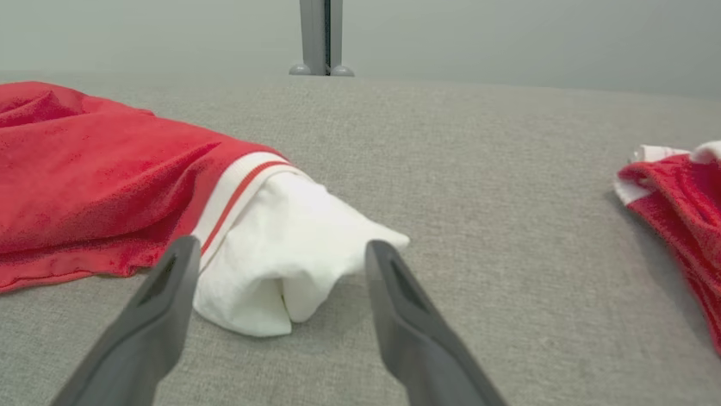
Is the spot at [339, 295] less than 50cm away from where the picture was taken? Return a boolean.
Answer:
true
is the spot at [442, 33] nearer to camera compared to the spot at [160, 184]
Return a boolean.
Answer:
false
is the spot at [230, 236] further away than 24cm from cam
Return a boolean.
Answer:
false
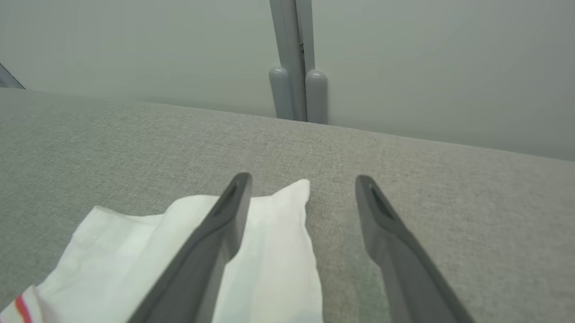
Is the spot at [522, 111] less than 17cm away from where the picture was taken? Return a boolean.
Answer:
false
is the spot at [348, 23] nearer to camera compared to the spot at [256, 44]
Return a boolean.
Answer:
true
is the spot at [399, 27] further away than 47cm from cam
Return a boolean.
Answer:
false
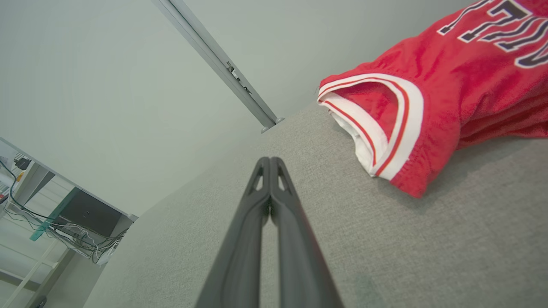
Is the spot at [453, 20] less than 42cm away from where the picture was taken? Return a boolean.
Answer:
true
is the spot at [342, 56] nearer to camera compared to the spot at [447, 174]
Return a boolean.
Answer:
false
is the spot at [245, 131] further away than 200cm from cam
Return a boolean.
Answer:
false
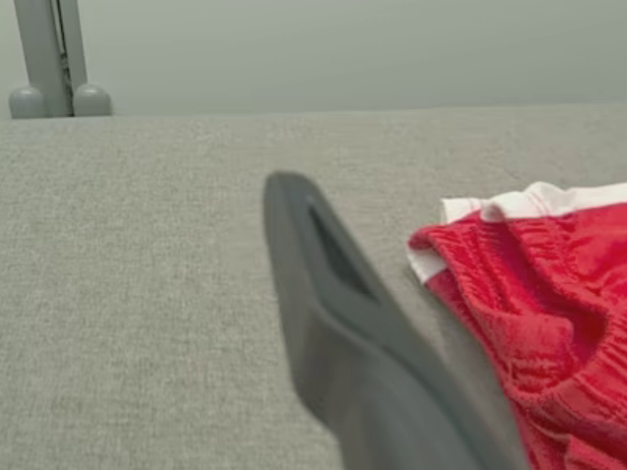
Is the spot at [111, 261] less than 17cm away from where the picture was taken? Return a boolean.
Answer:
false
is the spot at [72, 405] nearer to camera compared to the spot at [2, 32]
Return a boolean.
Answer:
true
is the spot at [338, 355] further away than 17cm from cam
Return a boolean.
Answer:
false
